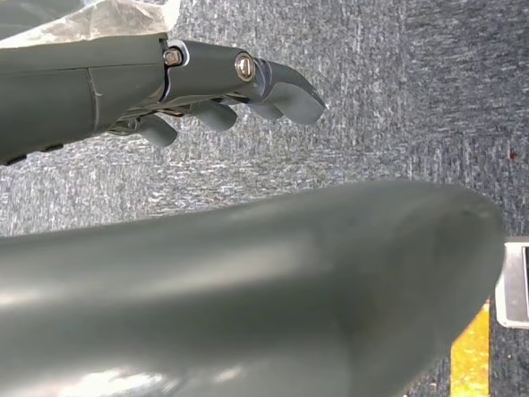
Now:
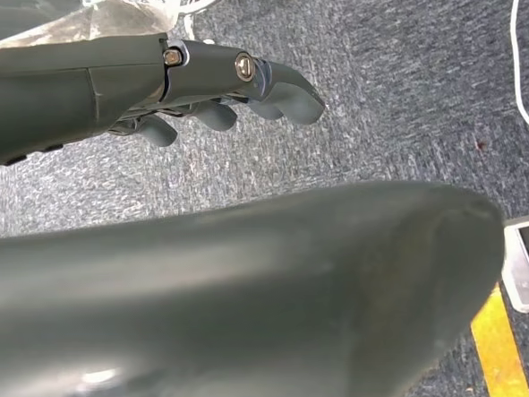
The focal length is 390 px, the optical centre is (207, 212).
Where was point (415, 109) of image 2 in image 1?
[456, 102]
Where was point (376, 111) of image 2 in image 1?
[414, 95]
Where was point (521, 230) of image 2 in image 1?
[527, 249]
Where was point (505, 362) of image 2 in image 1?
[474, 367]
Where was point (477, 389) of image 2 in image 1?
[440, 385]
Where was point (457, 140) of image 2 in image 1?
[490, 144]
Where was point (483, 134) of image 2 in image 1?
[519, 145]
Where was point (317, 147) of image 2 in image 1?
[343, 119]
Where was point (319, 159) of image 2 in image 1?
[343, 132]
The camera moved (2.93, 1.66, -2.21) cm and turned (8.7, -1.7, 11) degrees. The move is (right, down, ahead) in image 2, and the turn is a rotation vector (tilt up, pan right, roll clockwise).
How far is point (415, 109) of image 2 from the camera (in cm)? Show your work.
Same point in image 1: (456, 102)
Lens distortion: small
Corrected for the turn = (456, 102) rotated by (-8.7, 1.7, -11) degrees = (443, 117)
Disparity in x = 443 - 415 = 28 px
Pixels from centre = 443 - 207 = 236 px
Depth = (focal length × move right - pixels from centre × move ahead) / disparity = (390 × 2.93 - 236 × (-2.21)) / 28 = (1142.7 - (-521.56)) / 28 = 1664.26 / 28 = 59.4 cm
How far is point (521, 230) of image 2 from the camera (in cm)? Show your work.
Same point in image 1: (527, 249)
Lens distortion: too large to triangulate
Depth by eye ≈ 50.3 cm
